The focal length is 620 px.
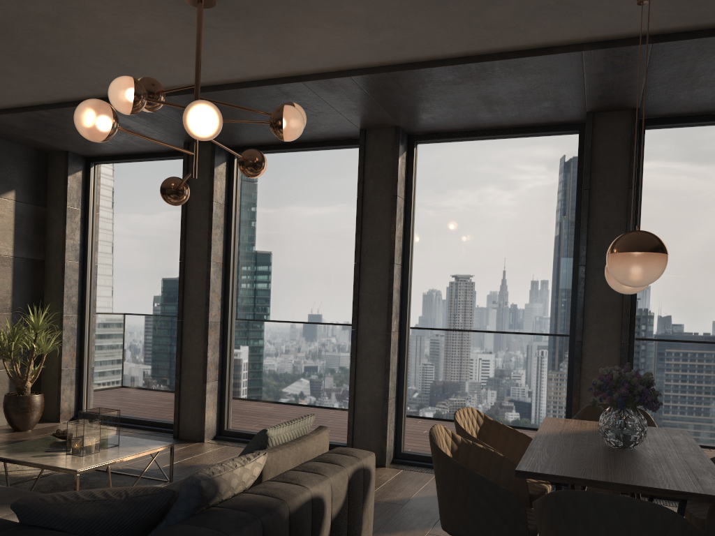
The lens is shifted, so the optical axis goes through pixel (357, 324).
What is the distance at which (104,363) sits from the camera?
699 cm

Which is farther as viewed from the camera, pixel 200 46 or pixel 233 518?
pixel 200 46

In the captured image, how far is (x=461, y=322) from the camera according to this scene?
5505 millimetres

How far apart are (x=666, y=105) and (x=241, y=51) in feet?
10.3

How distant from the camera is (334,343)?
595 centimetres

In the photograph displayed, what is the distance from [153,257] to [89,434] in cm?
301

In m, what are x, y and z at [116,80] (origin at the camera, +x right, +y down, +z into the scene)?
(-1.22, -1.23, 3.11)

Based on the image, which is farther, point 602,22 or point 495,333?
point 495,333

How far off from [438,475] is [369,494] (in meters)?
0.71

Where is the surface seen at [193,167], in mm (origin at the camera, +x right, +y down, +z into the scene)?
(-898, -856, 3369)

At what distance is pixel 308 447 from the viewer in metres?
3.24

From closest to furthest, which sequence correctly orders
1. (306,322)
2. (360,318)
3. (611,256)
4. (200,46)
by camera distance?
(611,256), (200,46), (360,318), (306,322)

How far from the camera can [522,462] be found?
8.33ft

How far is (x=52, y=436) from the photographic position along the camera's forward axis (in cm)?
470

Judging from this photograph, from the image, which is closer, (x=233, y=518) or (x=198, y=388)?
(x=233, y=518)

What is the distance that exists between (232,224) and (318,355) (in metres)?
1.64

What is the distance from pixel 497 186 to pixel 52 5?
140 inches

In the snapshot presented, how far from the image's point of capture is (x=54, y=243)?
691 centimetres

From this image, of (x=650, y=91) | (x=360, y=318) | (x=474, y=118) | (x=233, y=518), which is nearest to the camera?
(x=233, y=518)

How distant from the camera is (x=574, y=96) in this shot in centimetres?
452

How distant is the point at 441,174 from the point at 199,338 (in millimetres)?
2855

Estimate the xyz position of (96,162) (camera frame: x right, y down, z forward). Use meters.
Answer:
(-2.98, -1.84, 7.02)

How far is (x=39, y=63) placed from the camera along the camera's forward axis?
443 centimetres
